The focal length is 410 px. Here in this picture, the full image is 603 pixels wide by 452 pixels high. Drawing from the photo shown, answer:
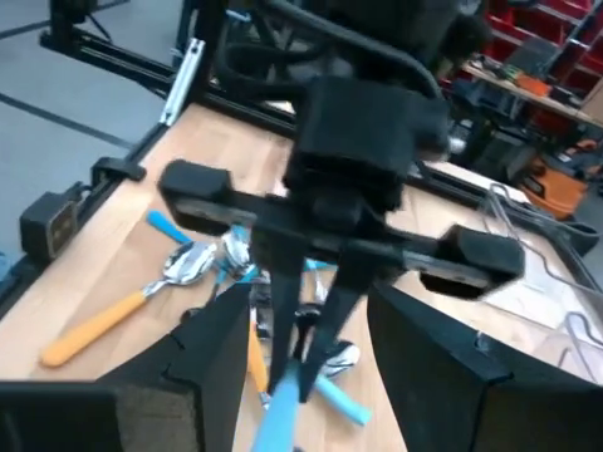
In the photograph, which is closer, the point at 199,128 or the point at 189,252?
the point at 189,252

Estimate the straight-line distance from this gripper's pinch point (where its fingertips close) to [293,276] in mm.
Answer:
91

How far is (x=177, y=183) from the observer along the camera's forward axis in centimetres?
20.0

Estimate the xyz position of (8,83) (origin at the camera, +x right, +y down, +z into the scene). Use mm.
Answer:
(-1515, -737, 1969)

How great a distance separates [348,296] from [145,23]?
11.998 ft

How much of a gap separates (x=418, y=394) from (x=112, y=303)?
1.099ft

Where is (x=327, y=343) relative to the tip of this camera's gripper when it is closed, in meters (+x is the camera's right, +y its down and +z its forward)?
(0.011, 0.037, 0.086)

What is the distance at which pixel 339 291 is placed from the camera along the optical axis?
0.656ft

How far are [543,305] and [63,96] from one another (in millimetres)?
2314

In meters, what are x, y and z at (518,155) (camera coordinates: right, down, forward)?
(1.500, -0.495, 2.962)

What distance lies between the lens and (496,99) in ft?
10.437

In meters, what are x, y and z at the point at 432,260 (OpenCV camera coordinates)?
(0.063, 0.017, 0.202)

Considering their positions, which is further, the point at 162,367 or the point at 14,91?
the point at 14,91

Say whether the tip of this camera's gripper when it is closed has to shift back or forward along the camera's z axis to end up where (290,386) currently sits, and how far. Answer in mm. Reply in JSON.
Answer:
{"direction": "forward", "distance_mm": 79}

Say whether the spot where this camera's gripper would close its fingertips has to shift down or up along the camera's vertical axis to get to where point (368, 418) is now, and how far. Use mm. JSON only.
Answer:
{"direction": "down", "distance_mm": 146}

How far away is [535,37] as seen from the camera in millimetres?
3599

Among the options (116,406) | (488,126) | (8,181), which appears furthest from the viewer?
(488,126)

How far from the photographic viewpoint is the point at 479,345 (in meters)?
0.072

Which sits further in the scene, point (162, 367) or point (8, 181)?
point (8, 181)

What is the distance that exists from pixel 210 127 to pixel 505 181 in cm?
291.6

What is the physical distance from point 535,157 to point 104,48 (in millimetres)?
2990

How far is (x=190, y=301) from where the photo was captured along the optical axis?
386 mm

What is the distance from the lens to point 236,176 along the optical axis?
0.581 m

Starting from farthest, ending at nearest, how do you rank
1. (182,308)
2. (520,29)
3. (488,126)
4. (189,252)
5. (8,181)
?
(520,29) → (488,126) → (8,181) → (189,252) → (182,308)

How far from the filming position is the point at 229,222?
0.719ft

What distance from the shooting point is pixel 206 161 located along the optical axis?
58.2cm

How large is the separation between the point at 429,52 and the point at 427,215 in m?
0.529
